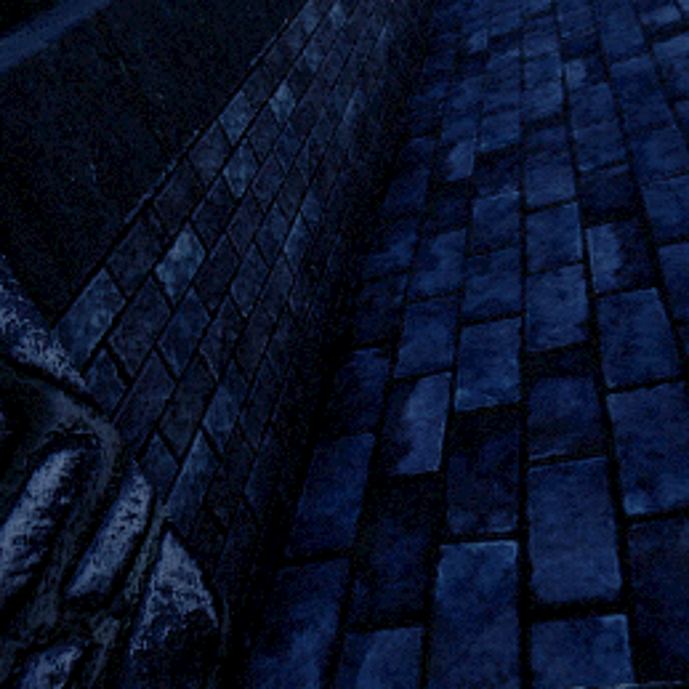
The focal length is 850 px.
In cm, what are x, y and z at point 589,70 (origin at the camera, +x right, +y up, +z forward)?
(152, 171, 505)

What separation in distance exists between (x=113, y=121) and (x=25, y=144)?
417 millimetres

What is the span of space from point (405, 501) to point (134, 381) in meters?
1.00

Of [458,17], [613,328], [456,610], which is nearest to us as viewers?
[456,610]

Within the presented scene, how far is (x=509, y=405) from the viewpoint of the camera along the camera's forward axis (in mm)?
3022

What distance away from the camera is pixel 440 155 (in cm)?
490

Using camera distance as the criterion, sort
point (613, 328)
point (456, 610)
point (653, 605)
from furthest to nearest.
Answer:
point (613, 328), point (456, 610), point (653, 605)

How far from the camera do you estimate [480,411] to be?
3060mm

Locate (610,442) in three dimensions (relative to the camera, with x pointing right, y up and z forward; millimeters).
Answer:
(822, -280, 2712)

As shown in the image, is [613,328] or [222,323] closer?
[222,323]

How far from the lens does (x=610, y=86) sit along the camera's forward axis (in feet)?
15.6

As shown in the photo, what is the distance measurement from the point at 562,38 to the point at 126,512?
479 cm

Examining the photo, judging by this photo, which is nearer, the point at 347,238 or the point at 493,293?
the point at 493,293

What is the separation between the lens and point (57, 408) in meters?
2.01

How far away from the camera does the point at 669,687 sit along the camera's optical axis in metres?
2.08

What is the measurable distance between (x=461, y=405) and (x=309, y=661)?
3.27 feet

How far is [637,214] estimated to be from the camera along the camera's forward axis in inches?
143

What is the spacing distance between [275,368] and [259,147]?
91 centimetres

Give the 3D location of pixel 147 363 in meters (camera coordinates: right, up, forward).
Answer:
(-0.55, -0.03, 2.43)

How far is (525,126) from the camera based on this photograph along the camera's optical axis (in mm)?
4783

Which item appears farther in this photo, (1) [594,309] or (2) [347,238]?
(2) [347,238]

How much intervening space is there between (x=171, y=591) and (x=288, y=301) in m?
1.34

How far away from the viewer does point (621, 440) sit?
2674 mm
